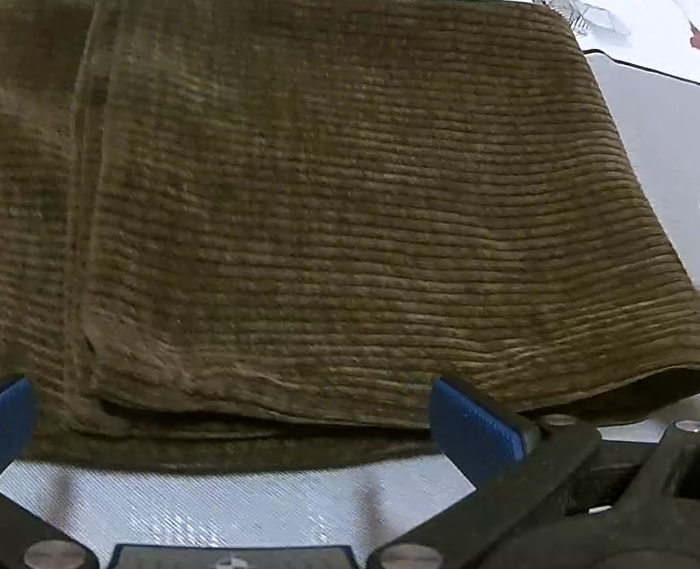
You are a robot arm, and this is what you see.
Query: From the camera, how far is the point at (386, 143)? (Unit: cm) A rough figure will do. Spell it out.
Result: twenty-nine centimetres
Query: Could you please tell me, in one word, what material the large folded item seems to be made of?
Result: Corduroy
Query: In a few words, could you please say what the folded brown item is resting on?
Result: A whitish surface
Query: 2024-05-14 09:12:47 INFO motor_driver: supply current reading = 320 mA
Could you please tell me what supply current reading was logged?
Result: The logged supply current reading was 320 mA.
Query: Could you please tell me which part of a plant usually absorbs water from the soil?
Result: The roots
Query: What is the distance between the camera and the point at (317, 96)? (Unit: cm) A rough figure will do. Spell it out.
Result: twenty-nine centimetres
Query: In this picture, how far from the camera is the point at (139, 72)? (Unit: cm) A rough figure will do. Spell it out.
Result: twenty-five centimetres
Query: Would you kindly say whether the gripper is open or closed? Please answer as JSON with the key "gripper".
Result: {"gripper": "open"}
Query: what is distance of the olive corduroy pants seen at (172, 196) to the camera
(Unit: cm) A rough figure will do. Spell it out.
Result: twenty-three centimetres
